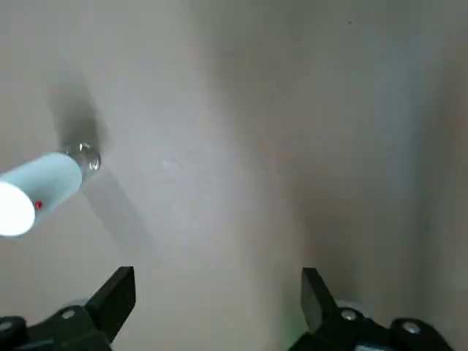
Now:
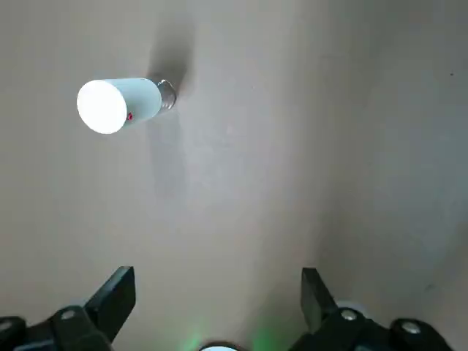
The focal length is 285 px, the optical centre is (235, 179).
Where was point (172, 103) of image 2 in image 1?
[97, 163]
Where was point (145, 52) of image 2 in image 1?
[49, 127]
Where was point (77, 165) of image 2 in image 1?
[33, 263]
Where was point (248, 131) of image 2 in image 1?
[185, 160]
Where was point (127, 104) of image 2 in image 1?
[30, 195]
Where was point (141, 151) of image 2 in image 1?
[90, 222]
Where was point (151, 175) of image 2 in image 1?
[111, 242]
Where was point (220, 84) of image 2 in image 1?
[137, 127]
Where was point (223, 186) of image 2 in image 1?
[186, 222]
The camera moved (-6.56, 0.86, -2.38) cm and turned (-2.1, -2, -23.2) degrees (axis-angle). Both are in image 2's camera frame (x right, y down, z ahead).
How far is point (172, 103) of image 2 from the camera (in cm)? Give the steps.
Same point in image 1: (97, 163)
Lens distortion: small
Without the rotation = (97, 163) rotated by (2.1, 2, 23.2) degrees = (127, 102)
Disparity in x = 127 - 172 = -45 px
Pixels from centre = 127 - 235 = -108 px
Depth = (focal length * move right - pixels from centre * move ahead) / disparity = (285 * (-6.56) - (-108) * (-2.38)) / (-45) = (-1869.6 - 257.04) / (-45) = -2126.64 / (-45) = 47.3 cm
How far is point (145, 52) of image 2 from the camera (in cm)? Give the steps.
Same point in image 1: (49, 127)
Lens distortion: small
Without the rotation = (49, 127) rotated by (2.1, 2, 23.2) degrees = (97, 51)
Disparity in x = 97 - 145 = -48 px
Pixels from centre = 97 - 235 = -138 px
Depth = (focal length * move right - pixels from centre * move ahead) / disparity = (285 * (-6.56) - (-138) * (-2.38)) / (-48) = (-1869.6 - 328.44) / (-48) = -2198.04 / (-48) = 45.8 cm
